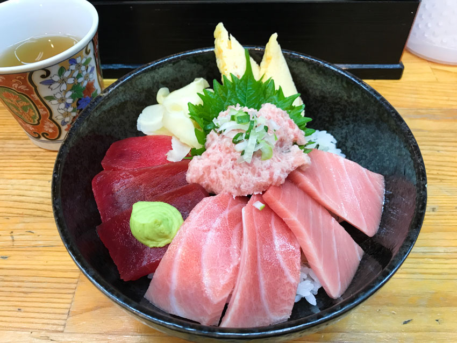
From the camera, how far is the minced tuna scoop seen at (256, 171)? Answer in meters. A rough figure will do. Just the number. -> 0.27
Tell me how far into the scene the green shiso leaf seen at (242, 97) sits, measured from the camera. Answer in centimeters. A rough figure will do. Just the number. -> 31
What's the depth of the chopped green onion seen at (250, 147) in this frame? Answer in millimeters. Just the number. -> 272
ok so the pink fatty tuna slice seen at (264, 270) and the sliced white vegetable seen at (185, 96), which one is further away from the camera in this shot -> sliced white vegetable
